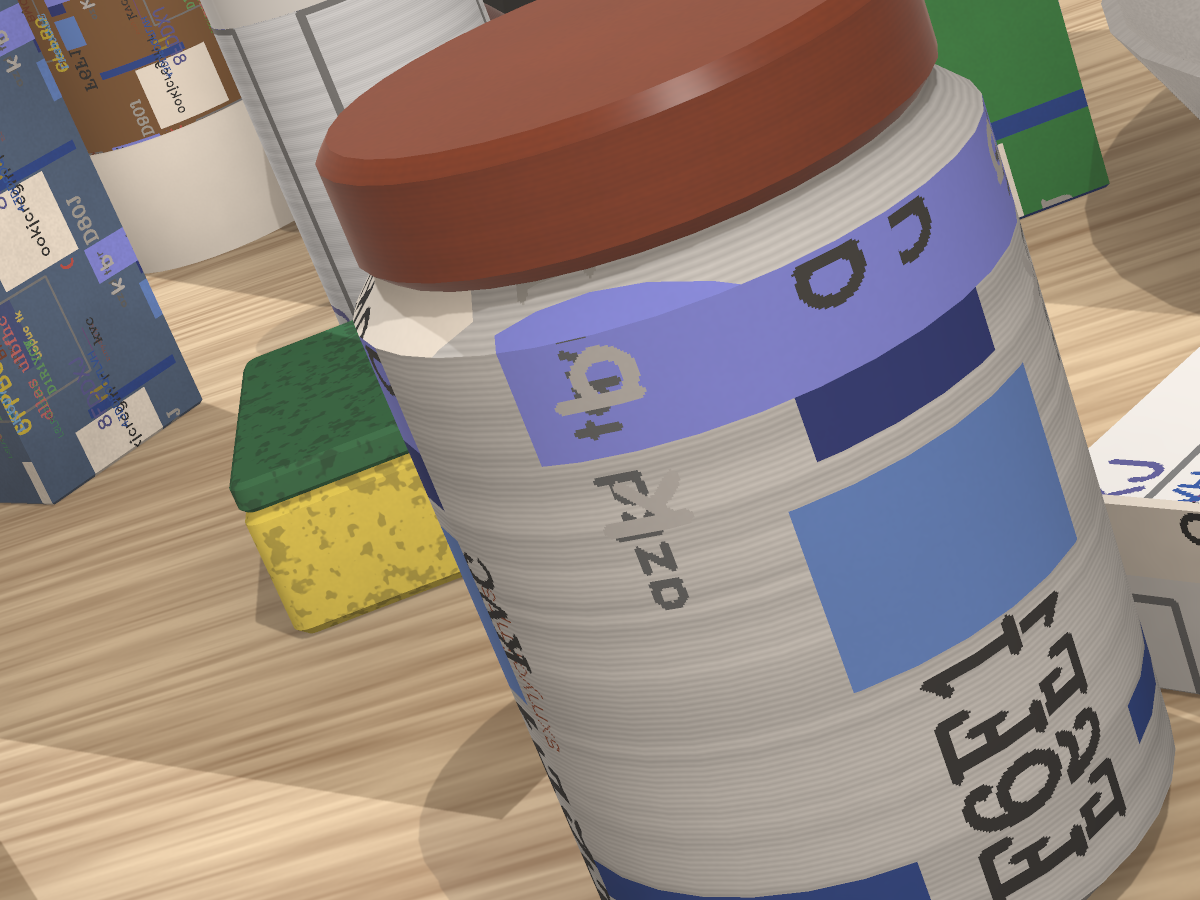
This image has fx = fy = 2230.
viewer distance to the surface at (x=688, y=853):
0.25m.
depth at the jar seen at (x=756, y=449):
0.22m.
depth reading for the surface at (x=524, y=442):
0.23m.
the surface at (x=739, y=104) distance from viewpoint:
0.21m.
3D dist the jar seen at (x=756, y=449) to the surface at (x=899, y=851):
0.05m.
